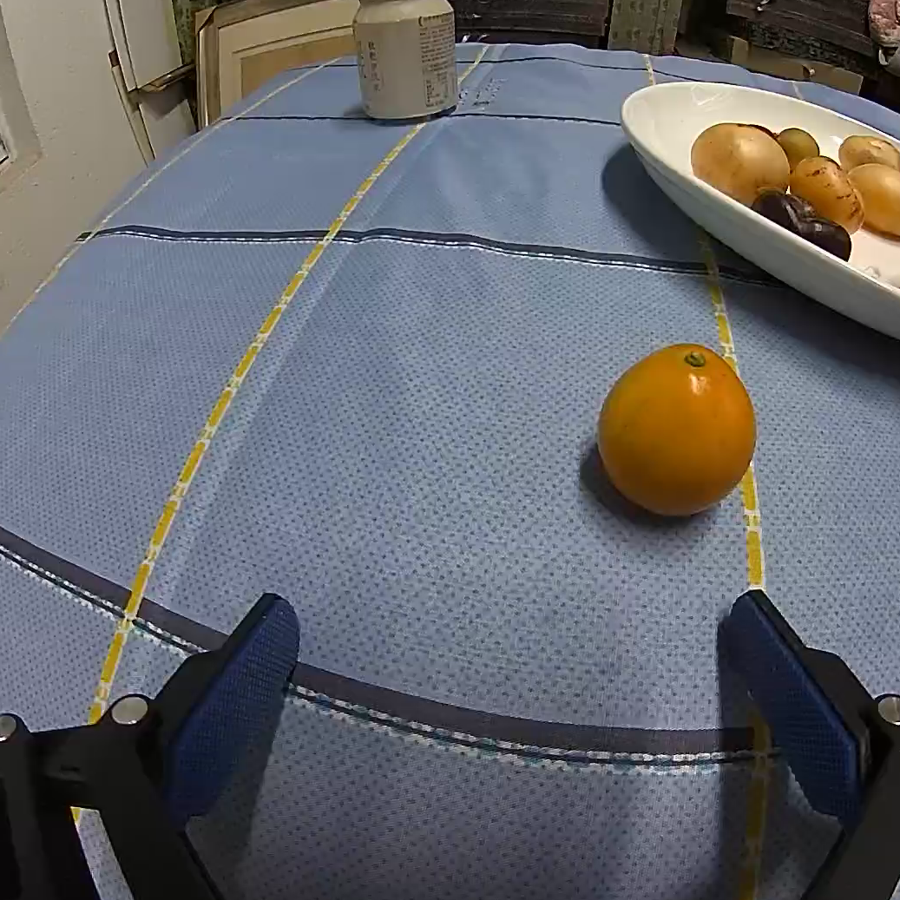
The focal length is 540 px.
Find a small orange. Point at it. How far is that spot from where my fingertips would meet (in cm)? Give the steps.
Where the fingertips would meet: at (512, 586), depth ≈ 13.1 cm
Small orange: at (676, 430), depth ≈ 10.6 cm
Ahead = object depth − fingertip depth = 10.6 − 13.1 = -2.5 cm
Right of the fingertips ≈ 3.4 cm
Down from the fingertips ≈ -3.8 cm
Distance = √(ahead² + right² + down²) = √((-2.5)² + 3.4² + (-3.8)²) = 5.7 cm
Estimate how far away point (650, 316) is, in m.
0.175
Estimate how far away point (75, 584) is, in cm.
11.0
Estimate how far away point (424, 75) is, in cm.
27.1
